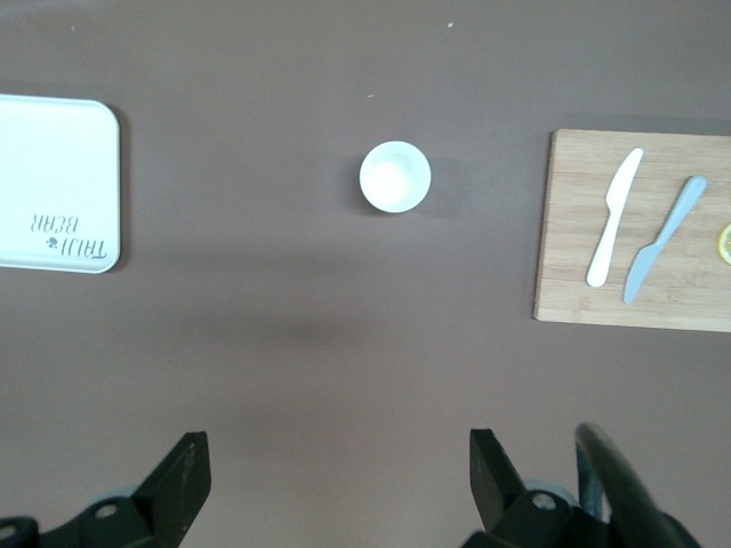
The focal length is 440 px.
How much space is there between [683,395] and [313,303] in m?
0.505

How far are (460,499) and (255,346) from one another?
1.170ft

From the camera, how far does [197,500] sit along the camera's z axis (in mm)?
138

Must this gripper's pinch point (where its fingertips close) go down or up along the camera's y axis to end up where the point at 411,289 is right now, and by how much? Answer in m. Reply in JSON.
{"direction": "up", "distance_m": 0.042}

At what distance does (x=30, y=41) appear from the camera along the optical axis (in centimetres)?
55.4

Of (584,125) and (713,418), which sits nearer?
(584,125)

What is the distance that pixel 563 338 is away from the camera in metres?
0.576

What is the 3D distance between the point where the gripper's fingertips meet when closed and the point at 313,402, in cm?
45.9

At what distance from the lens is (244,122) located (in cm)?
55.7

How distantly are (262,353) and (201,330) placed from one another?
0.288 feet

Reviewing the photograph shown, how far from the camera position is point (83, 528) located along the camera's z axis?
0.321 feet

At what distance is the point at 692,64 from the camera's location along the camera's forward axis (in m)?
0.523

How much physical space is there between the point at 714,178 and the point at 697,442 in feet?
1.138

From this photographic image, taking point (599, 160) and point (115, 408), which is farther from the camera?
point (115, 408)

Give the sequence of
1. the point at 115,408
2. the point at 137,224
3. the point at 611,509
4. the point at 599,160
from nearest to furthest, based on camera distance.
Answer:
the point at 611,509 < the point at 599,160 < the point at 137,224 < the point at 115,408

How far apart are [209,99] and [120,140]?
0.130m

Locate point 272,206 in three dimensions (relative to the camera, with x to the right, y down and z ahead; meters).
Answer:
(-0.124, -0.090, 0.570)

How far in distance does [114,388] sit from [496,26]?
0.691m

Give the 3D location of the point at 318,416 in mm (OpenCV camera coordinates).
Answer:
(-69, 193, 607)

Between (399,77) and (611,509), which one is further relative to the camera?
(399,77)

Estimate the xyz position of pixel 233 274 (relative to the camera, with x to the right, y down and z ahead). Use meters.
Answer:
(-0.178, -0.002, 0.585)

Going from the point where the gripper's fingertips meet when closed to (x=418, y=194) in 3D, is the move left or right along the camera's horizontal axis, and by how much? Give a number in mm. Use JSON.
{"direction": "right", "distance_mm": 72}

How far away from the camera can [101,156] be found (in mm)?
567

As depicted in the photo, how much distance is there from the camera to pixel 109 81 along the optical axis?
556 millimetres

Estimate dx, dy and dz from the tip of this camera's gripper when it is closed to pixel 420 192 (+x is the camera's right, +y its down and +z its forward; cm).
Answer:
(7.4, -16.0, 36.9)

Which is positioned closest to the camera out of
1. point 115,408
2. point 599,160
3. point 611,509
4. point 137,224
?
point 611,509

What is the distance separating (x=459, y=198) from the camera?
558 mm
